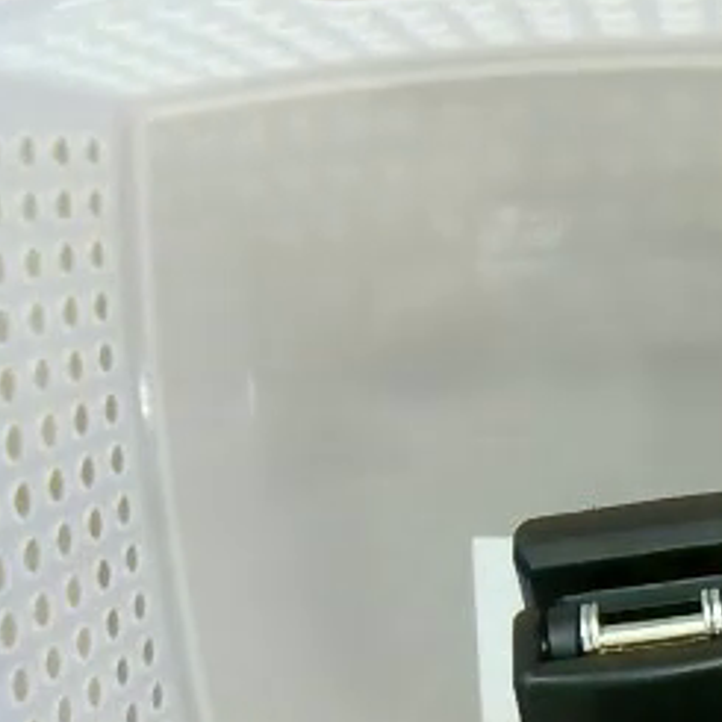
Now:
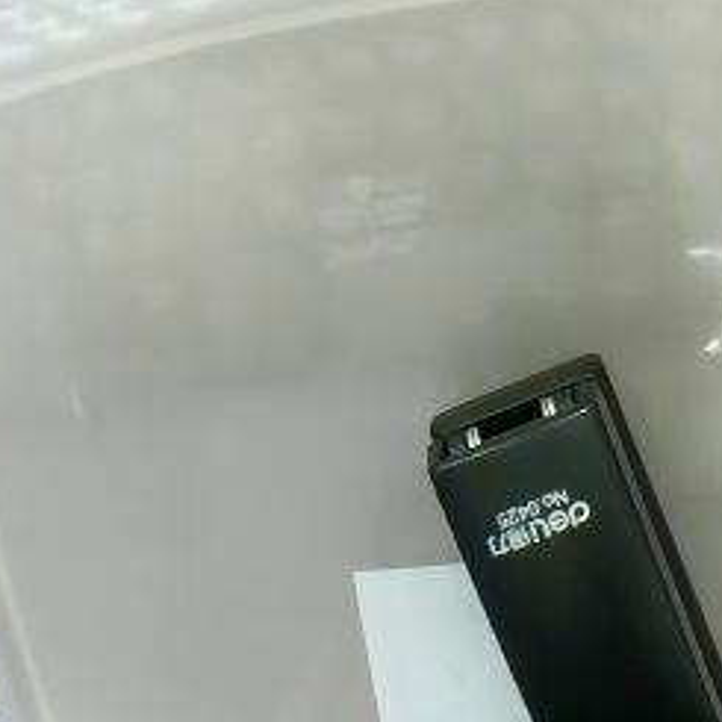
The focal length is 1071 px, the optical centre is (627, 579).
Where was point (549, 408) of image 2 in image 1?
moved
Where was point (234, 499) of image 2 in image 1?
[379, 465]
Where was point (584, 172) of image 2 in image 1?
[698, 221]
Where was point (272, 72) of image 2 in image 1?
[447, 113]
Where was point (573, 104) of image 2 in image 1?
[693, 164]
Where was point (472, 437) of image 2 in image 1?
moved
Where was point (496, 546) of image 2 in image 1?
moved
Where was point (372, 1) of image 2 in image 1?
[534, 63]
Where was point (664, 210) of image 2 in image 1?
out of view
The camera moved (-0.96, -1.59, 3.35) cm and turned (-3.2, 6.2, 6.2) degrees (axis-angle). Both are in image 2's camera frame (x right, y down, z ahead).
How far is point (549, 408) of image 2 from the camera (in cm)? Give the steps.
Match in image 1: it moved, so can't triangulate
Estimated depth ≈ 16.0 cm
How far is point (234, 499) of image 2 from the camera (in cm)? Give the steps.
Match in image 1: (379, 465)
Lens distortion: too large to triangulate
Estimated depth ≈ 19.4 cm
